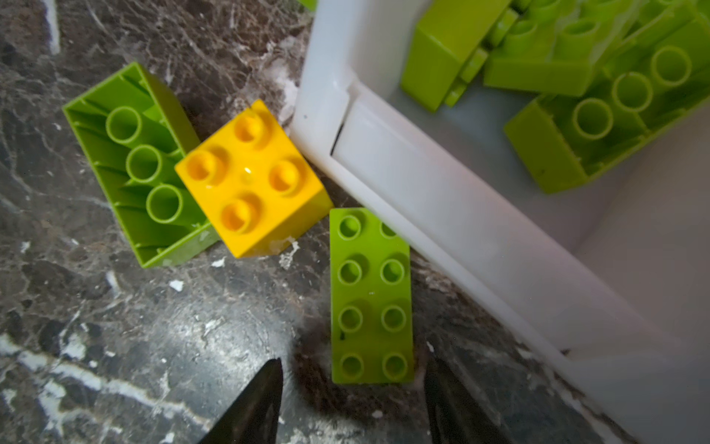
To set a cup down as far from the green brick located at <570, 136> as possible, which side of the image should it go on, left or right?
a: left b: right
a: left
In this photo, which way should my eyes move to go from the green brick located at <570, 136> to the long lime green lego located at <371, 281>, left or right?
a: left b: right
a: left
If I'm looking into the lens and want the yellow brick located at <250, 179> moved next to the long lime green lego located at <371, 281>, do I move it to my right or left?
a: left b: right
a: left
